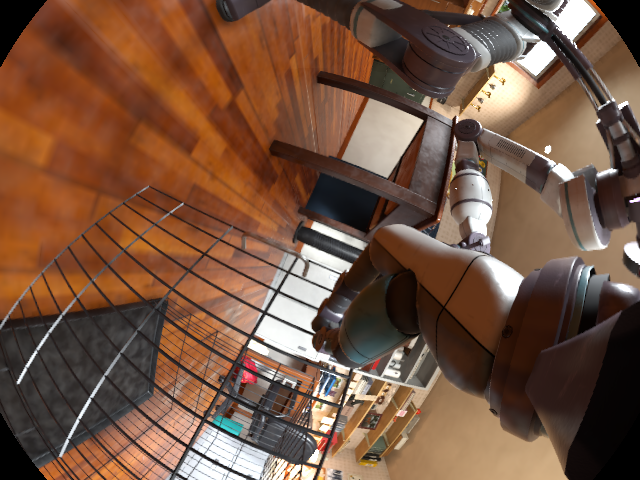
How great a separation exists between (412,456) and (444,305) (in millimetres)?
3334

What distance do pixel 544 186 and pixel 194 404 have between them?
1991 mm

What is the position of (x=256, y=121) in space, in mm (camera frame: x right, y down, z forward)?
(-221, -412, 663)

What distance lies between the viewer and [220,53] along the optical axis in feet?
1.134

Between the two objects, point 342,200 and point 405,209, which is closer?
point 405,209

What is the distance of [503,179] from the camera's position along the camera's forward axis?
2.407 meters

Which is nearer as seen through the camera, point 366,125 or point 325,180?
point 325,180

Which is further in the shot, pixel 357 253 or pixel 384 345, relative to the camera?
pixel 357 253

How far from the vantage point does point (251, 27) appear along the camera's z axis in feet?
1.195

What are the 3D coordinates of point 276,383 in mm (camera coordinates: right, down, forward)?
(-41, 134, 172)

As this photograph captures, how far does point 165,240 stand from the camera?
0.480 metres

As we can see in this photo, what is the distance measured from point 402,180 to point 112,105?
3.956 ft

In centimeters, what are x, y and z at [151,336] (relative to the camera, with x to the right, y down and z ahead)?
(-53.1, 30.4, 49.9)

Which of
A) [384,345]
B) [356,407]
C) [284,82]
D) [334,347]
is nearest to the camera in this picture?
[384,345]

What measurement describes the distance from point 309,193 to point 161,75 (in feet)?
5.852

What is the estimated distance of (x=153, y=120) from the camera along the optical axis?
11.63 inches

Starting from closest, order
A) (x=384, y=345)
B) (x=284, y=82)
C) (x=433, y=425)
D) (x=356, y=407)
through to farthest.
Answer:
(x=384, y=345)
(x=284, y=82)
(x=433, y=425)
(x=356, y=407)

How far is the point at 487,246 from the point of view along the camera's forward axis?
1.527ft

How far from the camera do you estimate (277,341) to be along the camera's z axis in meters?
1.947

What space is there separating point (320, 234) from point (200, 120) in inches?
69.43

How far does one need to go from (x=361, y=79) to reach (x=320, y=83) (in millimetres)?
1451

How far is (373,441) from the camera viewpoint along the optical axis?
193.7 centimetres

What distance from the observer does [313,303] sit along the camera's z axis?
6.547 ft
